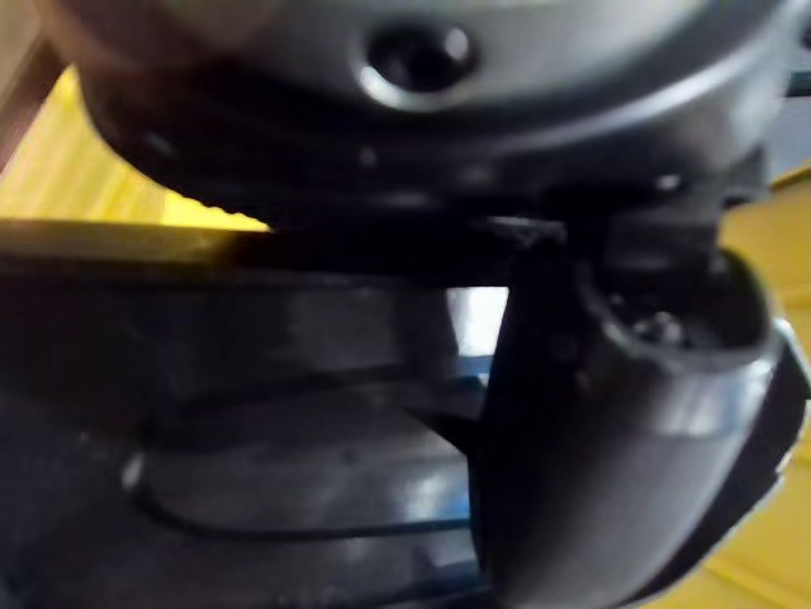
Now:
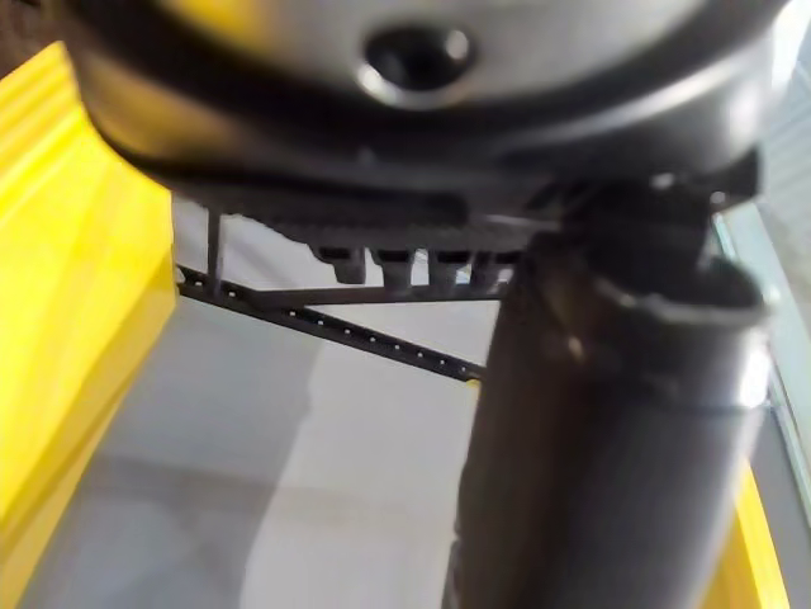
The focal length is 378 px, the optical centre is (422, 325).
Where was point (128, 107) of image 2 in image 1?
moved
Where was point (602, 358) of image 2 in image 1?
moved
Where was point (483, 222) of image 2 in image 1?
on the gripper
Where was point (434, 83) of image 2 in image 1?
moved
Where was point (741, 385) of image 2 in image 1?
moved
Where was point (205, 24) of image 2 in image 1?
moved
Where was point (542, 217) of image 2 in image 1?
on the gripper
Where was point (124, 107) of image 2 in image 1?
moved
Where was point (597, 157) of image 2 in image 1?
on the gripper
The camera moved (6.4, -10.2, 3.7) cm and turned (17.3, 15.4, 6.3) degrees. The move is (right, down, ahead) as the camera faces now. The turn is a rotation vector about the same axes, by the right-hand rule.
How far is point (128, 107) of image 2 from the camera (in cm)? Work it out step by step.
In image 1: it moved, so can't triangulate
Estimated depth ≈ 4.7 cm
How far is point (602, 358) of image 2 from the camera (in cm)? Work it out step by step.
In image 1: it moved, so can't triangulate
Estimated depth ≈ 4.8 cm
